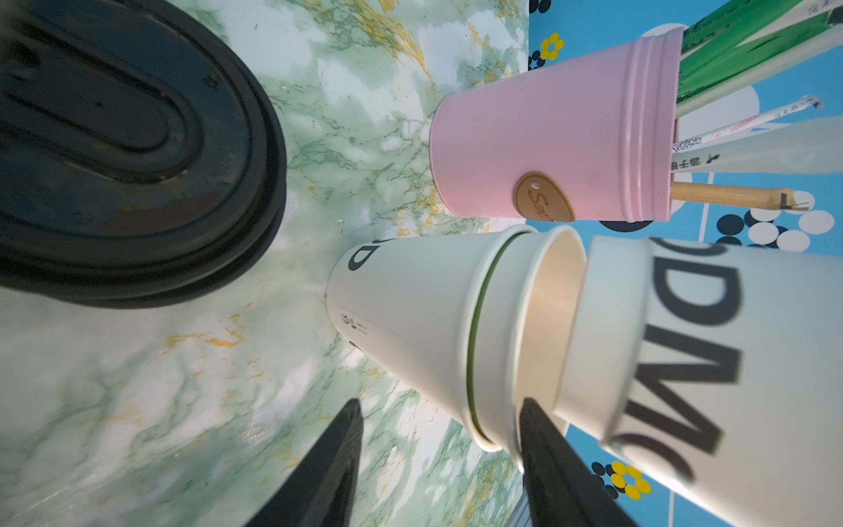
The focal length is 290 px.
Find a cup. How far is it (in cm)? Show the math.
Location: (551, 145)
Opposite edges: (431, 123), (674, 125)
Apparent span = √((674 - 431)² + (125 - 123)²) = 243 px
True span ≈ 15.4 cm
Depth = focal length × true span / apparent span = 290 × 15.4 / 243 = 18.4 cm
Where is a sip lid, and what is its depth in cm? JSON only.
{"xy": [145, 158], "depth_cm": 8.0}
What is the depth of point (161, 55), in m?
0.08
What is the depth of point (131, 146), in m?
0.08
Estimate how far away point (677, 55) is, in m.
0.14
